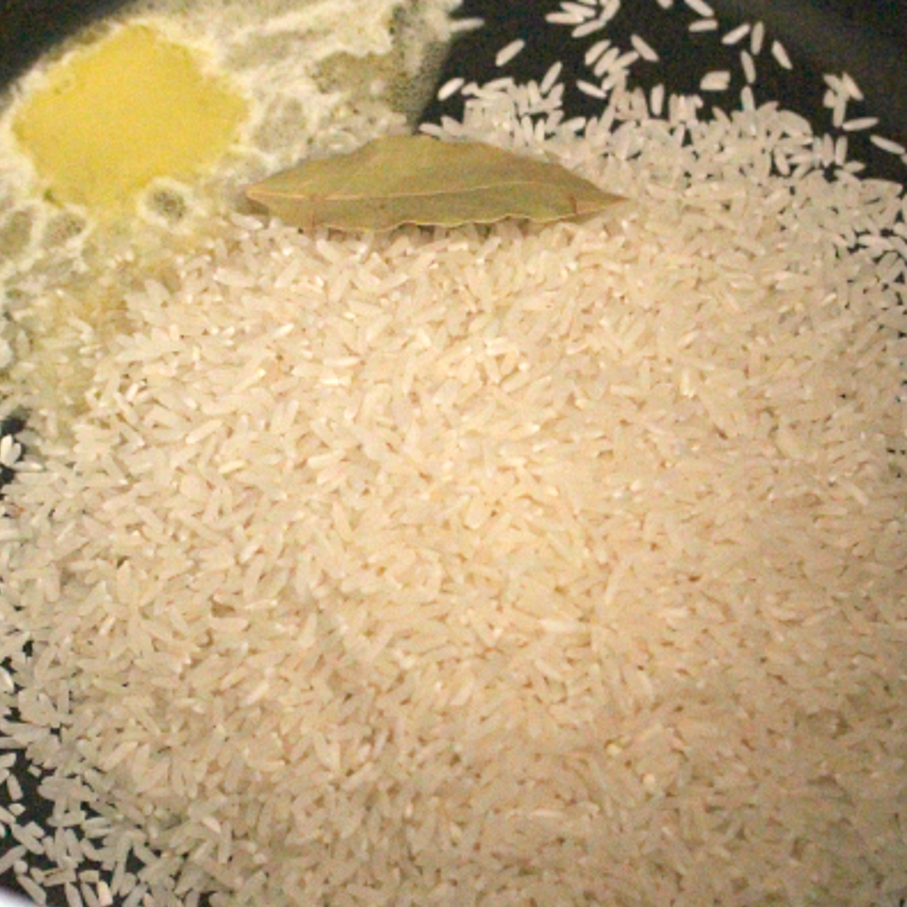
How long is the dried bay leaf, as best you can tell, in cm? 6.0 cm.
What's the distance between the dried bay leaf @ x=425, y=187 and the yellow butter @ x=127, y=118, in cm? 5.7 cm.
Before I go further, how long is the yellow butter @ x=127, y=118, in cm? 3.7 cm.
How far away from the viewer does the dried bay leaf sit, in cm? 33.9 cm.
